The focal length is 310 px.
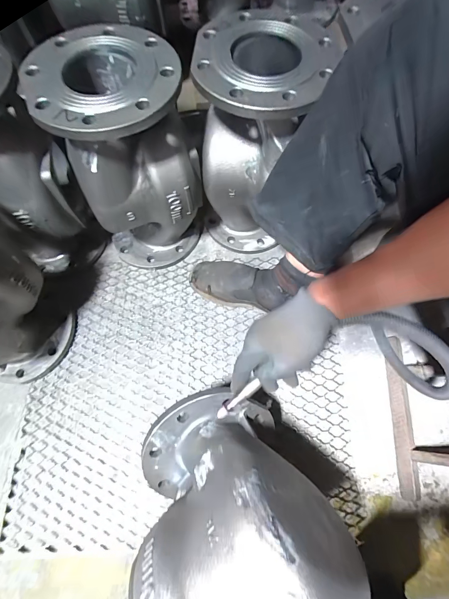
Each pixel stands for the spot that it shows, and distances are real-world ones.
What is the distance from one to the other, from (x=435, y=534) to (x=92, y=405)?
25.82 inches

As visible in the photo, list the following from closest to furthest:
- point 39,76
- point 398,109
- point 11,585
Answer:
point 398,109 < point 39,76 < point 11,585

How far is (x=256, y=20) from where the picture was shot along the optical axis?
0.447 m

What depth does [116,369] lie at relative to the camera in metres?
0.627

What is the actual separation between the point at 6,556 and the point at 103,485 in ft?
0.569

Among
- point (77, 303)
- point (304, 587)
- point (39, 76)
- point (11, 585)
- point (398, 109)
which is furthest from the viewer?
point (77, 303)

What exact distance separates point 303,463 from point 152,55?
2.257 feet

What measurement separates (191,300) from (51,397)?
33.5cm

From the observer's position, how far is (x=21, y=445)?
0.566 meters

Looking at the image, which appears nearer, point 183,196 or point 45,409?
point 183,196

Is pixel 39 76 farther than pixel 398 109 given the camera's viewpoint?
Yes

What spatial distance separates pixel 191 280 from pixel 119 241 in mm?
208

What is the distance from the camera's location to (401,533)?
1.743 ft

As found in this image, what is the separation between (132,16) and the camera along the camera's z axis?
1.750 feet

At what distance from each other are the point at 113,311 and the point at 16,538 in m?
0.417

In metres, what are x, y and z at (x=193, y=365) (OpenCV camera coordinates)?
(-0.064, 0.136, 0.633)

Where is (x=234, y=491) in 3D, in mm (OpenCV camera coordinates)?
(10, 190, 306)

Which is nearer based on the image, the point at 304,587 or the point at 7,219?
the point at 304,587

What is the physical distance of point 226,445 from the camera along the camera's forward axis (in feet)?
1.245

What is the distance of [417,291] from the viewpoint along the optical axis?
31.5 centimetres

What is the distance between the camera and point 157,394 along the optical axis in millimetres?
608

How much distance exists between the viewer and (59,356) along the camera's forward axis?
621mm

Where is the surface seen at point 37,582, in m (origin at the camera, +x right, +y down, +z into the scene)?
(-0.297, 0.450, 0.489)
